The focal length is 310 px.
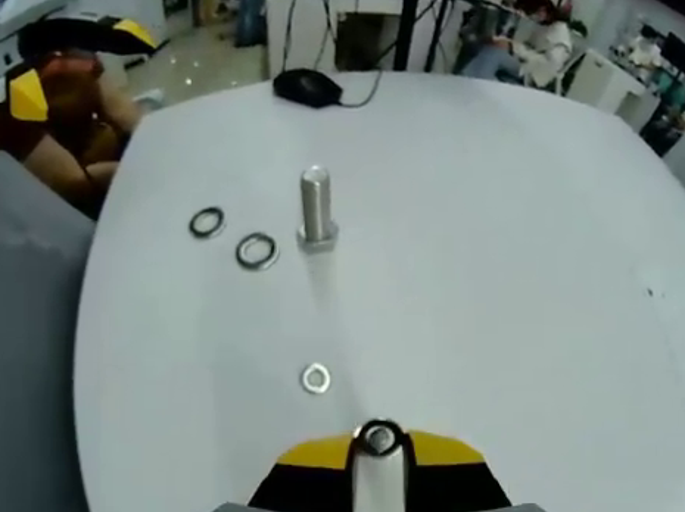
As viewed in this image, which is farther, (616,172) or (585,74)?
(585,74)

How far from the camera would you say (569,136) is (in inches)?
16.45

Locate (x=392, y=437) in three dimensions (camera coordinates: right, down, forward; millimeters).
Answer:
(20, 77, 115)

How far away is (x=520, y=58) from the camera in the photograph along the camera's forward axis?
133.3 cm

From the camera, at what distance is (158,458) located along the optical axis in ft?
0.49

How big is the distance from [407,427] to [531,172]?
1.080 ft

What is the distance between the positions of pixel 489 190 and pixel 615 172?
0.33m

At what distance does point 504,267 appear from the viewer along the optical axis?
0.24 m

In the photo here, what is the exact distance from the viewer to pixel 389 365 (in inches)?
7.61

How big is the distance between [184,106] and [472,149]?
0.42 m

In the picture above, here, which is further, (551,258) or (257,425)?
(551,258)

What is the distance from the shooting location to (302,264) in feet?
0.78

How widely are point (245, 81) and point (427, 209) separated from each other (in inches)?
99.40

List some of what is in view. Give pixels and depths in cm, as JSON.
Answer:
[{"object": "small washer", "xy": [382, 440], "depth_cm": 11.5}]

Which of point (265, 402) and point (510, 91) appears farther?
point (510, 91)

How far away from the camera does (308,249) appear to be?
0.809 feet

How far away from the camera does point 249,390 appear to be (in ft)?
0.60

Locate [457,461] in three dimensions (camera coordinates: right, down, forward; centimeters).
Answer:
(3.3, 5.9, 7.1)
